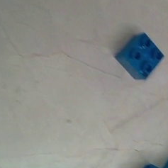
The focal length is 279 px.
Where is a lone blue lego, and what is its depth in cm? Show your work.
Position in the image: (140, 54)
Endpoints: (126, 70), (153, 43)
Size in the image = sqrt((153 - 126)^2 + (70 - 43)^2) = 38 px
Physical size ≈ 3.5 cm
Distance from the camera = focal length * physical size / size in the image = 279 * 3.5 / 38 = 25.7 cm
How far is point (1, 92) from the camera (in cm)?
21.8
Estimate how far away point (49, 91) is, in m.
0.235
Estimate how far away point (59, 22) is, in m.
0.241
